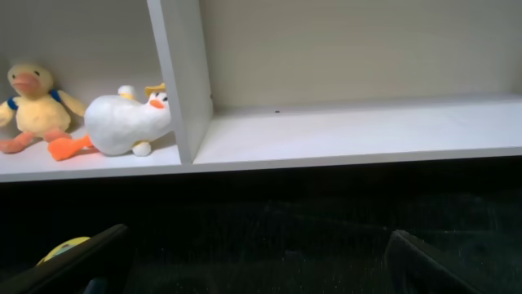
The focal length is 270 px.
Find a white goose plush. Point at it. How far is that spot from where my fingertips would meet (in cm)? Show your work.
Where the fingertips would meet: at (260, 231), depth: about 9.9 cm
White goose plush: at (126, 123), depth: about 31.7 cm
Forward = object depth - fingertip depth = 31.7 - 9.9 = 21.8 cm
Right of the fingertips: about -15.9 cm
Down from the fingertips: about -6.1 cm
Total distance = sqrt(forward^2 + right^2 + down^2) = sqrt(21.8^2 + (-15.9)^2 + (-6.1)^2) = 27.7 cm
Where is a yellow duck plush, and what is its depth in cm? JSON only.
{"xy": [38, 102], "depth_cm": 39.3}
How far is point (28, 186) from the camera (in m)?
0.457
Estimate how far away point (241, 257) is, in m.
0.301
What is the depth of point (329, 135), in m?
0.364
